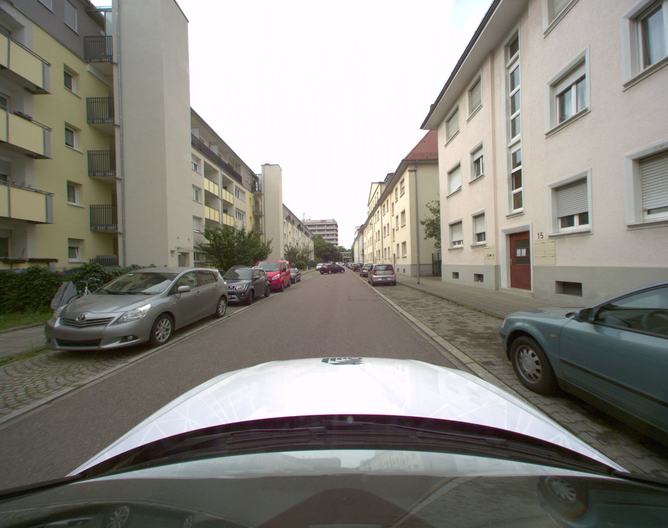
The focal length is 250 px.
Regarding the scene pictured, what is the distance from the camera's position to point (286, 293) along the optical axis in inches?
546

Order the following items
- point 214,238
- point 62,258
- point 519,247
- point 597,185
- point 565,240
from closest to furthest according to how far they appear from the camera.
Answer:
point 597,185
point 565,240
point 519,247
point 62,258
point 214,238

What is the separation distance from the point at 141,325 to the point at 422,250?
21061 millimetres

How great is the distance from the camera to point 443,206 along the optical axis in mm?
15545

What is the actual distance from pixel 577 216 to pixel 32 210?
19.5 meters

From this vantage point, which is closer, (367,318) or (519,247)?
(367,318)

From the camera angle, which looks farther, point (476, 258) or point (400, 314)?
point (476, 258)

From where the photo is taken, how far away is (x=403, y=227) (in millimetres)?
24697

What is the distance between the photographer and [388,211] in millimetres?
32410

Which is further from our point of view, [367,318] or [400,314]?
[400,314]

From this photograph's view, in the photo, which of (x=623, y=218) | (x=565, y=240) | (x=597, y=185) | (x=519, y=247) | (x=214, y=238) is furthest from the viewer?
(x=214, y=238)

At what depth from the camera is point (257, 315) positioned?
773 centimetres

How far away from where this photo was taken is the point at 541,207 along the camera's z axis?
7985mm

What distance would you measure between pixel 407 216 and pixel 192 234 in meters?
17.5

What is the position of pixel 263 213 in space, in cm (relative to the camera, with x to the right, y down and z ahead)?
(-1123, -724, 3716)

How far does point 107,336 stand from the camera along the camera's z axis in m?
4.47

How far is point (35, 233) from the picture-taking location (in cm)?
1067

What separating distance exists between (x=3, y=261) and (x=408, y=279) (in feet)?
66.8

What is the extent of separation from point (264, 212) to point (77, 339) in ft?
113

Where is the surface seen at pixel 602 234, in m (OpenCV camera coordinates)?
(6.51, -0.67, 6.17)

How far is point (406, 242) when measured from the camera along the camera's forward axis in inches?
937

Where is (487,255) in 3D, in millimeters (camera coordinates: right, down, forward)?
(6544, -299, 11020)

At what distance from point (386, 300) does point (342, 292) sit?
3.46 meters
